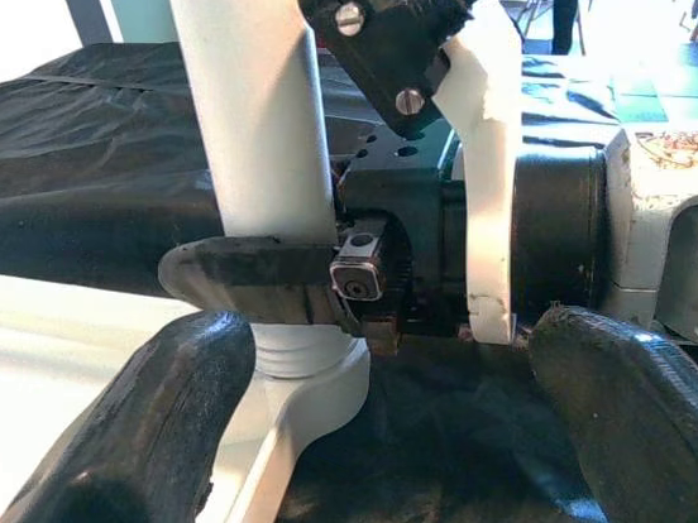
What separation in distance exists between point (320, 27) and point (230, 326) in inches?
2.63

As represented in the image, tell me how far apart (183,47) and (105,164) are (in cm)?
28.3

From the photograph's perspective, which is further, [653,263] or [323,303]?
[323,303]

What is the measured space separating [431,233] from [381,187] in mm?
18

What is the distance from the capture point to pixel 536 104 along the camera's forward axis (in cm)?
42.8

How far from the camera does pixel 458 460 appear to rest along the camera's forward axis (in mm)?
177

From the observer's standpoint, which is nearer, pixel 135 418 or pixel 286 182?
pixel 135 418

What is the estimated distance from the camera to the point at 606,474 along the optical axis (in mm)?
76

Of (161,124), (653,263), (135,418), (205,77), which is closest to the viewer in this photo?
(135,418)

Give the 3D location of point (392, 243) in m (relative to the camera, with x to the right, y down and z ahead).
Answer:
(0.011, -0.004, 0.130)

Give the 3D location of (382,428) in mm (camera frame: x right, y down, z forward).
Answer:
(12, 63, 190)

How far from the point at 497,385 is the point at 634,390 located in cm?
13.5

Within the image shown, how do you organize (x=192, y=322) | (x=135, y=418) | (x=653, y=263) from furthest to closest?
(x=653, y=263) → (x=192, y=322) → (x=135, y=418)

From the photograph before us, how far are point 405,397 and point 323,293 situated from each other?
0.08 metres

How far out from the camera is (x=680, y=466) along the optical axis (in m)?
0.06

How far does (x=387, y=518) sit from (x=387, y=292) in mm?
83

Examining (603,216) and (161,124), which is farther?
(161,124)

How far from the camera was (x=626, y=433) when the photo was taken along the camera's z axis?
71 millimetres

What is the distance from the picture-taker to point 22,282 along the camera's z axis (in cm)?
21.9

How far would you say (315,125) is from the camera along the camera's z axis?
0.462 ft

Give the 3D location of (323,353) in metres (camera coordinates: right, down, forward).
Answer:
(-0.009, 0.031, 0.173)

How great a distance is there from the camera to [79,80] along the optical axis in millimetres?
573

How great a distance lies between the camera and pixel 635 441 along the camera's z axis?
0.227 ft
